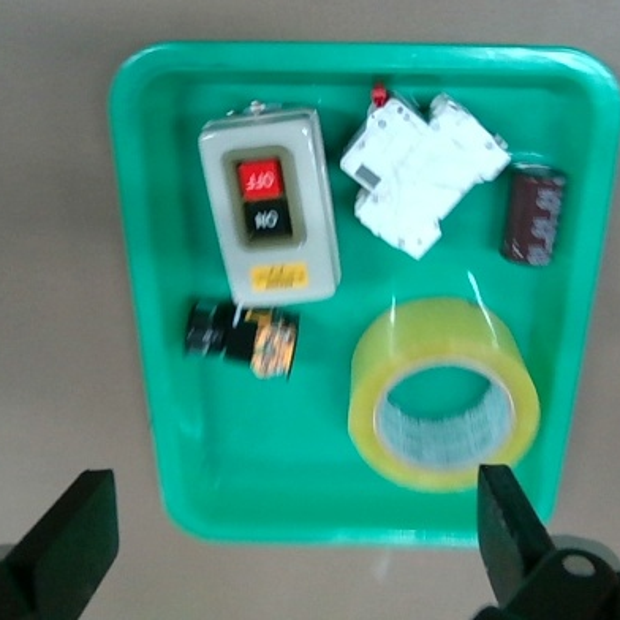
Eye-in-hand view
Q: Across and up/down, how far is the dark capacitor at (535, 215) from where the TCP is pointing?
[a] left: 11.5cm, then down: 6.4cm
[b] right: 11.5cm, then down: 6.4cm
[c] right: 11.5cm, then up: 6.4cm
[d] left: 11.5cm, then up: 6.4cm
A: [c] right: 11.5cm, then up: 6.4cm
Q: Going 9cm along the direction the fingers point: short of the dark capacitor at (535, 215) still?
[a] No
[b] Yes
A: [b] Yes
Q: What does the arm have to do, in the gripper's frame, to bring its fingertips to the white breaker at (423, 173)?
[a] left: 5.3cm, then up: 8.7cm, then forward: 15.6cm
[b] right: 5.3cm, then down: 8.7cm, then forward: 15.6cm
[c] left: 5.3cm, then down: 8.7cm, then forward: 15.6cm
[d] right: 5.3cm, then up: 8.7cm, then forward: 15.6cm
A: [d] right: 5.3cm, then up: 8.7cm, then forward: 15.6cm
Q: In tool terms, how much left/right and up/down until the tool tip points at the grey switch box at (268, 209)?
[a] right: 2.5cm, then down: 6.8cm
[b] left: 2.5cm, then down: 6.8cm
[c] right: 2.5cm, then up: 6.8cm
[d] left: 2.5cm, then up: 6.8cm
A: [d] left: 2.5cm, then up: 6.8cm
